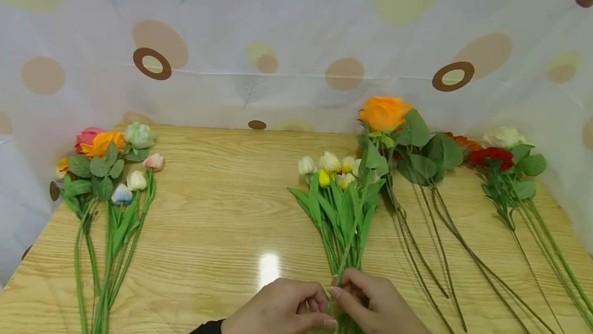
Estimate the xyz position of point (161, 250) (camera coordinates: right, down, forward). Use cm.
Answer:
(-24.0, 16.5, 49.3)

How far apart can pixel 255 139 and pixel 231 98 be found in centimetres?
12.6

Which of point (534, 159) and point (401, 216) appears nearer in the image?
point (401, 216)

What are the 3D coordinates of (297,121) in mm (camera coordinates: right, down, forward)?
(3, -121, 650)

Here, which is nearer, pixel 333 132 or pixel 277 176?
pixel 277 176

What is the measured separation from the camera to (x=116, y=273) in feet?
1.519

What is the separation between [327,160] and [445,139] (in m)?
0.280

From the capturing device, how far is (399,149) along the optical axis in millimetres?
575

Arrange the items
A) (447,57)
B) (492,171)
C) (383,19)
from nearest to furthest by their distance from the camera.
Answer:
(383,19), (447,57), (492,171)

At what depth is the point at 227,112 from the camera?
2.053 feet

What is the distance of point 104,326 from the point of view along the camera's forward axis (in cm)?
41.3

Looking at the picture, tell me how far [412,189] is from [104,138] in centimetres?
65.1

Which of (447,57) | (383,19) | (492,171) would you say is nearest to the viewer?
(383,19)

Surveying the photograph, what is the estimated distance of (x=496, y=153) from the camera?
1.870 feet

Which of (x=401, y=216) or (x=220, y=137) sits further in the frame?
(x=220, y=137)

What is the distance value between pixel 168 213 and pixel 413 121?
541mm

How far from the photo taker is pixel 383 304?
0.333 m

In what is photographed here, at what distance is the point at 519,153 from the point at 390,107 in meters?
0.391

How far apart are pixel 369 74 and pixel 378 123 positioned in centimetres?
19.4

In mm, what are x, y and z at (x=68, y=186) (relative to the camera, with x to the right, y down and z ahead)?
(-443, 41, 529)

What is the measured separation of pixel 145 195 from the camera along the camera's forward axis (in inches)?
21.69

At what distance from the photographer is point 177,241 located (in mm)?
506

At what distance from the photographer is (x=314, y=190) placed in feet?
1.710
